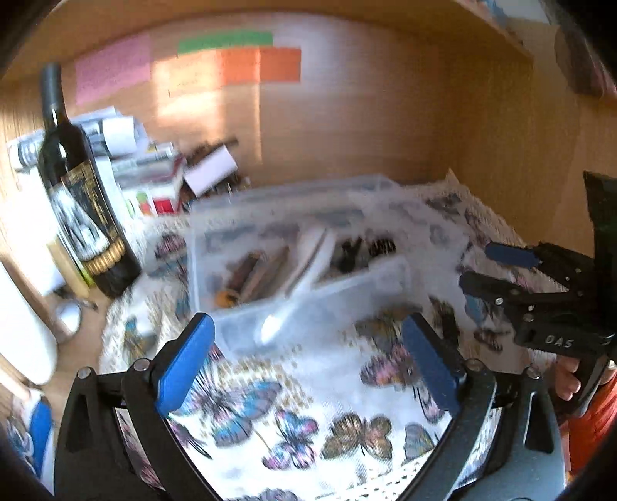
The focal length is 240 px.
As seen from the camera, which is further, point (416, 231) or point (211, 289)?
point (416, 231)

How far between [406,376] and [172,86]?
0.461m

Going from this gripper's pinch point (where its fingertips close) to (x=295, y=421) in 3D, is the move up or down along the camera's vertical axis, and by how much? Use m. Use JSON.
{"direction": "down", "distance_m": 0.094}

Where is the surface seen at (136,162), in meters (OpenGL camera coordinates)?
(-0.208, 0.105, -0.216)

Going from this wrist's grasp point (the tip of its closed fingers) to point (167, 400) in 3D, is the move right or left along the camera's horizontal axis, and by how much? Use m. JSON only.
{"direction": "left", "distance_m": 0.047}

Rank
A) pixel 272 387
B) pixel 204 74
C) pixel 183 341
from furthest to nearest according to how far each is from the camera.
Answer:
pixel 204 74 → pixel 272 387 → pixel 183 341

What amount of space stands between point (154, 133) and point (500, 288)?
0.458 metres

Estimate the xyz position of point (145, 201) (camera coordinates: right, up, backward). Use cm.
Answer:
(-20.4, 5.9, -24.2)

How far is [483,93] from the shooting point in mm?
271

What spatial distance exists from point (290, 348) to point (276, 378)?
30 millimetres

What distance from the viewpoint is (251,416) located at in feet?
0.467

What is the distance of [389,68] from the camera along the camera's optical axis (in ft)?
1.054

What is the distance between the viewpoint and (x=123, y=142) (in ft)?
0.610

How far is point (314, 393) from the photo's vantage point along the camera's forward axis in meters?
0.161

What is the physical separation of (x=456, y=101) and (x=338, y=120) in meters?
0.260

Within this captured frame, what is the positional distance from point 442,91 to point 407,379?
0.527 meters

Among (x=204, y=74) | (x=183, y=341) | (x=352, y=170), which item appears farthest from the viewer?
(x=352, y=170)

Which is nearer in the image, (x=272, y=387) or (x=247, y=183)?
(x=272, y=387)

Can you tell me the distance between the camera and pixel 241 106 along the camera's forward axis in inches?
12.16

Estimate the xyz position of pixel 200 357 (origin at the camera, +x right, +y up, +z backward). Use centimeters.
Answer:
(-4.8, -4.8, -8.9)

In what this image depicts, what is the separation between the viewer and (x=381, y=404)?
0.502ft

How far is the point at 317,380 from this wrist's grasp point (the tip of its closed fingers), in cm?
8.2

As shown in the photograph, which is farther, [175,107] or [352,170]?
[352,170]

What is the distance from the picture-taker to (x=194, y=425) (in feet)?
0.420

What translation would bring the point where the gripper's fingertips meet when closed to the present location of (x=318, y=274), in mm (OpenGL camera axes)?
(10, 10, -99)

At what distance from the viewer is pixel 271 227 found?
12.87 inches

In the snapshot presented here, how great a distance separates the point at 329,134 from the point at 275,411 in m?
0.407
